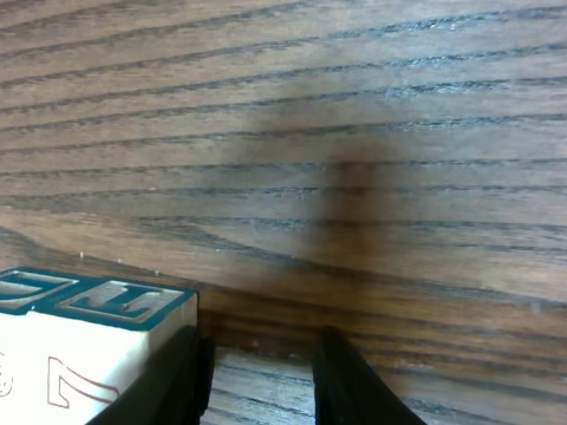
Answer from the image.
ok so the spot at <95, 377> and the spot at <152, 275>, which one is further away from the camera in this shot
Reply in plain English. The spot at <152, 275> is the more distant one.
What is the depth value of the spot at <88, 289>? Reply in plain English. Approximately 9.4 cm.
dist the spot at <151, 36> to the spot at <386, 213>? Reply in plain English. My estimate is 7.4 cm.
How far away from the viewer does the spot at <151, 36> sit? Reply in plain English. Around 9.7 cm.
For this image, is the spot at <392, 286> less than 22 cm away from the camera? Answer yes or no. yes
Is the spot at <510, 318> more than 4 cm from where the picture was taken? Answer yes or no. yes
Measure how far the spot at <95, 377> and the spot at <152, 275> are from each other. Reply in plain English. The distance is about 3.4 cm.
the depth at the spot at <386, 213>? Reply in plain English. About 9.3 cm from the camera.
